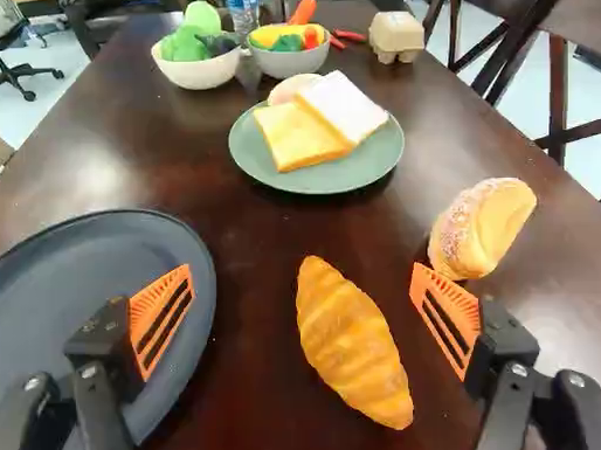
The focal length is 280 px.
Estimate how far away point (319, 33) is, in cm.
51.3
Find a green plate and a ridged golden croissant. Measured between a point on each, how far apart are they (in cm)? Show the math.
Green plate: pixel (378, 154), depth ~ 38.9 cm
Ridged golden croissant: pixel (350, 347), depth ~ 19.5 cm
Difference in the image plane ~ 19.1 cm
Depth difference = 38.9 - 19.5 = 19.4 cm
Straight-line distance = sqrt(difference in the image plane**2 + depth difference**2) = sqrt(19.1**2 + 19.4**2) = 27.2 cm
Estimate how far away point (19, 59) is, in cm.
262.4
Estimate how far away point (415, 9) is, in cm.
312.2
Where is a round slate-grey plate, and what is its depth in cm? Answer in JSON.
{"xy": [4, 330], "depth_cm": 24.2}
